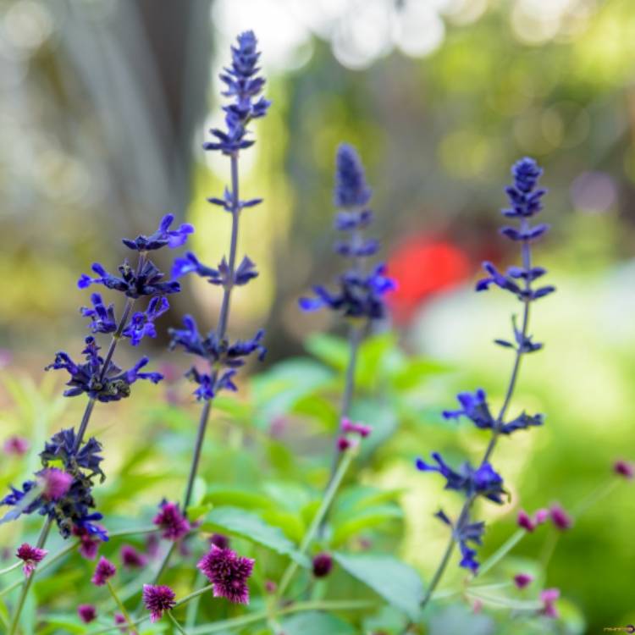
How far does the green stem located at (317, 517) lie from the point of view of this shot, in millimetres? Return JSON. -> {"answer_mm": 669}
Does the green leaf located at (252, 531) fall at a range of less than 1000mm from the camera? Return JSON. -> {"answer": true}
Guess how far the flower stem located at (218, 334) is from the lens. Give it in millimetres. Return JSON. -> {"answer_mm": 626}
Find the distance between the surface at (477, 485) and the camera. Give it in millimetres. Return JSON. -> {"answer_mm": 630}
